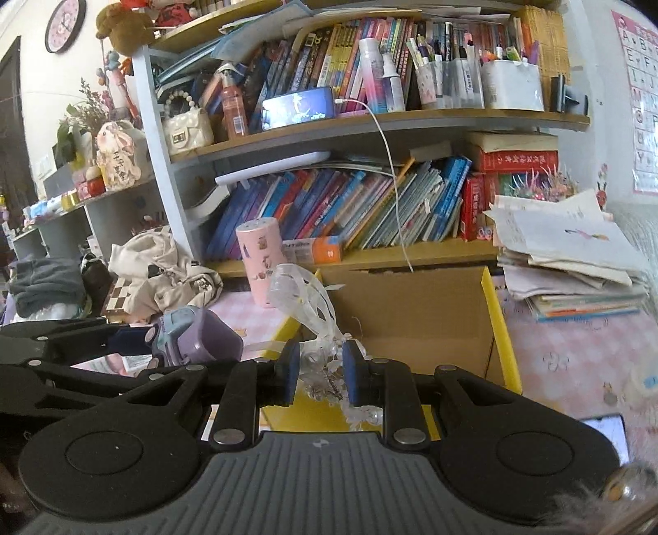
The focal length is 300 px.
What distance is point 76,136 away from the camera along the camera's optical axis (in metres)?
0.890

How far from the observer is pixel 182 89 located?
54.2 cm

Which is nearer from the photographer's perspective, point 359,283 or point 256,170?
point 359,283

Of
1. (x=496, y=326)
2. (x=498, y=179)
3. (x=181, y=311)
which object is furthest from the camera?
(x=498, y=179)

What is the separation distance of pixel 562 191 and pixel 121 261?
39.14 inches

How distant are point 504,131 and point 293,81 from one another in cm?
46.7

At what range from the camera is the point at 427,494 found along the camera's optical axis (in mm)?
38

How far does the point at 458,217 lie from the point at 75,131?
4.722 feet

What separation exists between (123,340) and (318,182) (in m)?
0.553

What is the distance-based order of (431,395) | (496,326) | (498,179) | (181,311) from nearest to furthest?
(431,395), (181,311), (496,326), (498,179)

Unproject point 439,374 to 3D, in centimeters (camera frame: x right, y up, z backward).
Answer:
(3.7, -3.1, -8.5)

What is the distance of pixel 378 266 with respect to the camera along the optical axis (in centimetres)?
63.0

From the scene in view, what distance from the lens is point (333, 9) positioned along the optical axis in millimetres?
433

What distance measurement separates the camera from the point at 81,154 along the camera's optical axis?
36.25 inches

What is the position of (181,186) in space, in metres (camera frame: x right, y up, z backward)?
(-0.321, 0.206, -0.652)

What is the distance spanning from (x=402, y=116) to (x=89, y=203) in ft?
3.047

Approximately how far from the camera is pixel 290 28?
18.50 inches

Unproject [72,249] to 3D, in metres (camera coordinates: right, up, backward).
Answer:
(-1.040, 0.104, -0.992)

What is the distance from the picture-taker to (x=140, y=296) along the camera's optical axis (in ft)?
1.923

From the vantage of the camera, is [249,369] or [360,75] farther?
[360,75]

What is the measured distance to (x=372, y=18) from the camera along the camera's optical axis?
0.452 meters

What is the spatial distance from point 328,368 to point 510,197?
2.028 feet

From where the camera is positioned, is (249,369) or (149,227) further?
(149,227)
